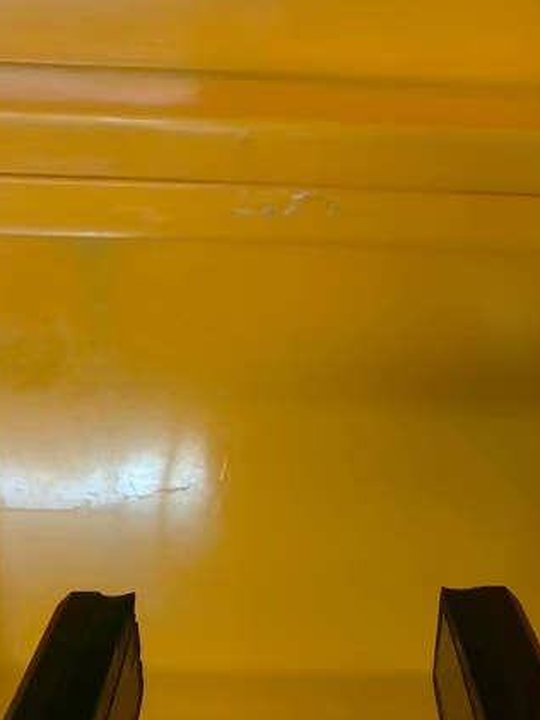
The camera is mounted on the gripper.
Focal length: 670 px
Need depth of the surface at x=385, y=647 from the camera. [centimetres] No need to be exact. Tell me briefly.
Approximately 32 centimeters.
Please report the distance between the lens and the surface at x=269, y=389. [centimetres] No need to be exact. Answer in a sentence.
I'd say 26 centimeters.
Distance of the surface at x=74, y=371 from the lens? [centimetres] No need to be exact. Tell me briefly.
Looks like 25 centimeters.
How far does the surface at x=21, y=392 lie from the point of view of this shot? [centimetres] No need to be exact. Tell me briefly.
Somewhere near 26 centimeters.
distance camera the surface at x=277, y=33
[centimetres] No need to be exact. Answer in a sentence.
I'd estimate 20 centimeters.
